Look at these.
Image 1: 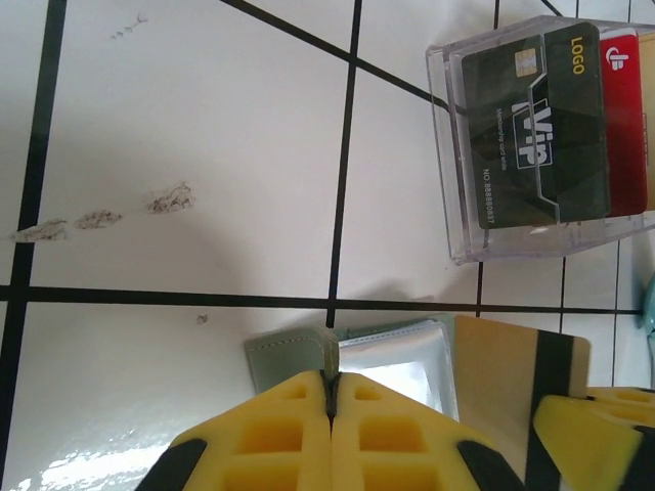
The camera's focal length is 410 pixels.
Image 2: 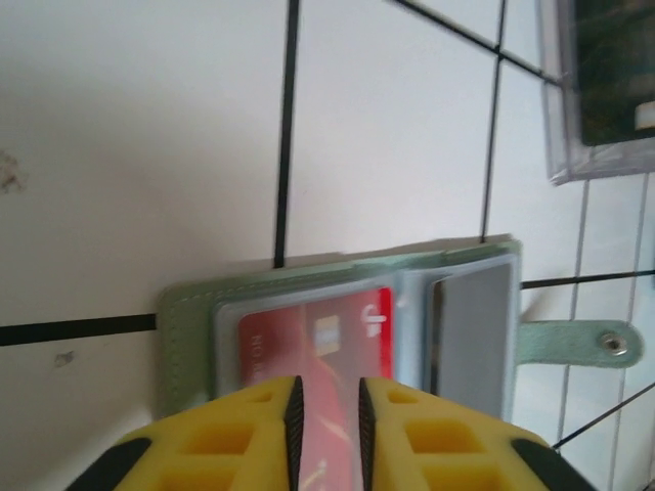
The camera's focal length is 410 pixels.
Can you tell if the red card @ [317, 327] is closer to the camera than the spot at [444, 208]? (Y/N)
Y

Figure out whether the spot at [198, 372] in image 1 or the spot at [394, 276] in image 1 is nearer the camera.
The spot at [198, 372] in image 1 is in front.

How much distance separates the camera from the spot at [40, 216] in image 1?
Somewhere near 4.1 inches.

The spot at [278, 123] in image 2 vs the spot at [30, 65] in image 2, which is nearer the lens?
That's the spot at [30, 65] in image 2.

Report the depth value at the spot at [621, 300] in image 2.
The depth is 11.1 inches.

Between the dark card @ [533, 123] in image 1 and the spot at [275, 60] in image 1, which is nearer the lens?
Pretty sure it's the spot at [275, 60] in image 1.

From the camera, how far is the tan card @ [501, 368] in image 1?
6.7 inches, roughly.

